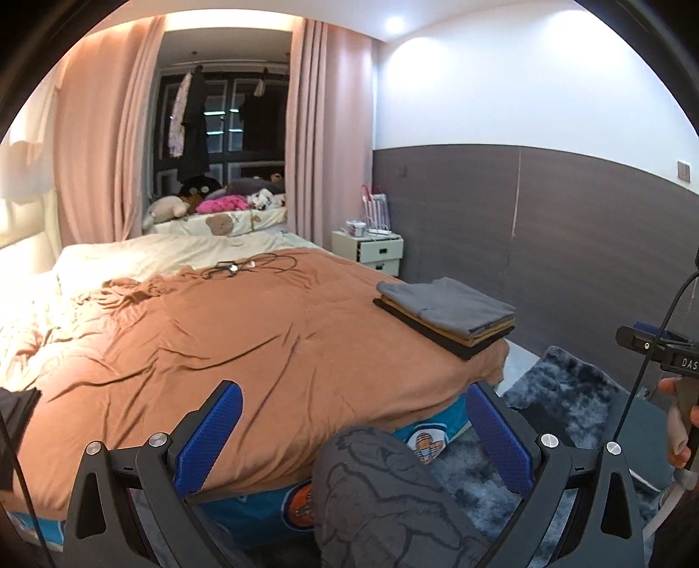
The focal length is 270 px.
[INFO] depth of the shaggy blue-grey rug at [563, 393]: 90.6 centimeters
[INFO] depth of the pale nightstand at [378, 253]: 189.5 centimeters
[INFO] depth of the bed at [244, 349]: 55.7 centimeters
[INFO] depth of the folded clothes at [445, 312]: 63.8 centimeters
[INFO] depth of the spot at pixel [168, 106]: 164.7 centimeters
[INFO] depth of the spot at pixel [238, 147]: 222.3 centimeters
